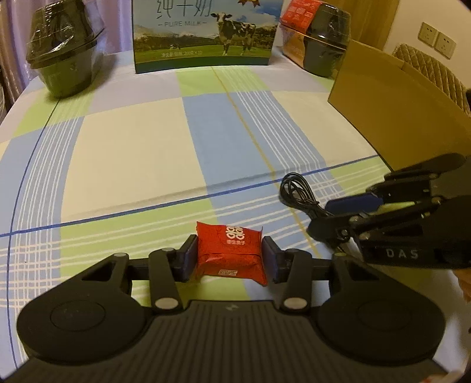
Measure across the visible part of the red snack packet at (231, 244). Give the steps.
True size: about 3.6 cm
Endpoints: (228, 277), (234, 226)
Size in pixels = sqrt((234 - 228)^2 + (277 - 226)^2) = 51 px
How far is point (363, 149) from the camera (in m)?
0.284
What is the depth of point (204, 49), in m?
0.348
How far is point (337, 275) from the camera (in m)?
0.075
